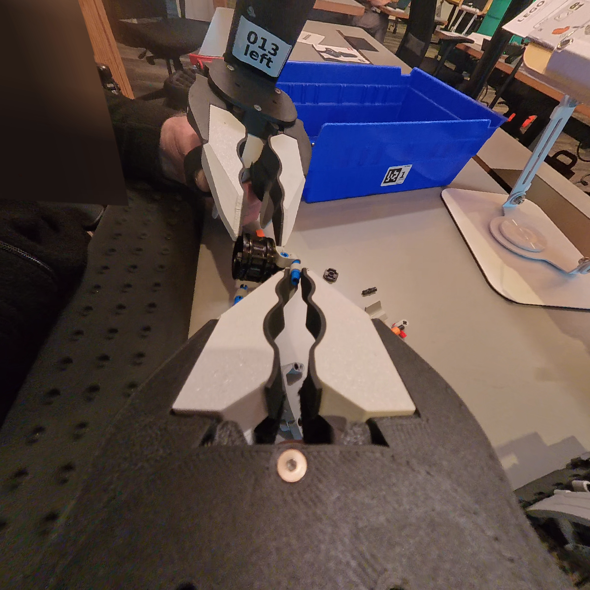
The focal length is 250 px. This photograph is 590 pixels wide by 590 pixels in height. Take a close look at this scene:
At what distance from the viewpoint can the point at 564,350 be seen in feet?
0.830

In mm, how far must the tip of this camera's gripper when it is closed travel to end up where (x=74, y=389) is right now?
166

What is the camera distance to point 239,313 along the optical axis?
0.097 m

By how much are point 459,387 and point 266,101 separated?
11.42 inches

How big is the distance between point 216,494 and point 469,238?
15.80 inches

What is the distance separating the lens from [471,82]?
2.638ft

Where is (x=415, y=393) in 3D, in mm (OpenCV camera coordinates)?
(33, 27, 68)

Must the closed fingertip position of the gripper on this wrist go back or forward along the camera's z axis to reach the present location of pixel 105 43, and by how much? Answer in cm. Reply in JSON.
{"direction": "forward", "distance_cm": 32.1}

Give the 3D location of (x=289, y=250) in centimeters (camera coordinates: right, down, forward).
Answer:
(-0.7, -5.2, 29.1)

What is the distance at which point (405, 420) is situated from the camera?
62mm

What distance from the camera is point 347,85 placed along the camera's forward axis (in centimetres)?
41.5

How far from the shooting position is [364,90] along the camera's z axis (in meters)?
0.429

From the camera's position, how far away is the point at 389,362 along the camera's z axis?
3.02 inches

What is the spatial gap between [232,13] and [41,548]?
178.0 centimetres

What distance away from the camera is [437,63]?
2116 mm

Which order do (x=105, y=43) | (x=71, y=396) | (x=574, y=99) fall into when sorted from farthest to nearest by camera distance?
(x=105, y=43) > (x=574, y=99) > (x=71, y=396)

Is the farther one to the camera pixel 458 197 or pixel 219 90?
pixel 458 197

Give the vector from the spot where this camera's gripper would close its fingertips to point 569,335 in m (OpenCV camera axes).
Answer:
(0.293, 0.058, 0.112)

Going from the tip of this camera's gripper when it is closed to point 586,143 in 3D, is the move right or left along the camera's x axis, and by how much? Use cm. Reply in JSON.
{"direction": "right", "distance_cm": 156.1}

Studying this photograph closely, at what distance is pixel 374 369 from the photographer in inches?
2.93

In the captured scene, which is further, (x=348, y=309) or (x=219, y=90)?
(x=219, y=90)

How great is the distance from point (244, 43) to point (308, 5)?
0.171ft

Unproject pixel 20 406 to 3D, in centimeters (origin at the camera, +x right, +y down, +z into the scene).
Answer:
(-17.2, 7.0, 15.5)

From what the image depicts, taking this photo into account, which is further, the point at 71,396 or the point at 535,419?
the point at 535,419

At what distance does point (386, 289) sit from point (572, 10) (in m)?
0.373

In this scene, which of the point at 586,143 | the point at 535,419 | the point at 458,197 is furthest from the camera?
the point at 586,143

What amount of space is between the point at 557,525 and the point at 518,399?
104mm
